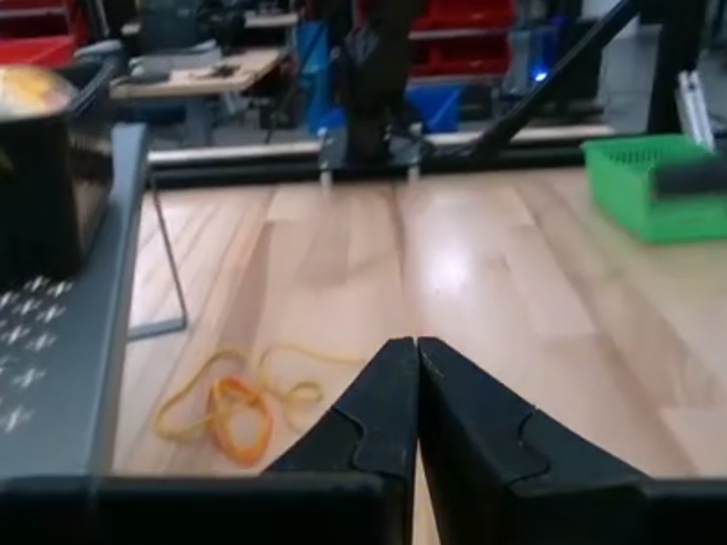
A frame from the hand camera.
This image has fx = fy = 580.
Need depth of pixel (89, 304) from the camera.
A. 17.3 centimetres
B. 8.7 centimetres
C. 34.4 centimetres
A
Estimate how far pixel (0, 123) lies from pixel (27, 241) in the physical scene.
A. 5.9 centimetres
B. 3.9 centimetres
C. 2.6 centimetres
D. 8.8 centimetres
B
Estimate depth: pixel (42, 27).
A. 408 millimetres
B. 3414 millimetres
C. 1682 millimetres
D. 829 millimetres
B
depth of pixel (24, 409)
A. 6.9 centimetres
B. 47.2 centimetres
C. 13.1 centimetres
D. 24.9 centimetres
C
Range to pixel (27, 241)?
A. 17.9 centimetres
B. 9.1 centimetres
A
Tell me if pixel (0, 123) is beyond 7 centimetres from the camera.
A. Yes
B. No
A
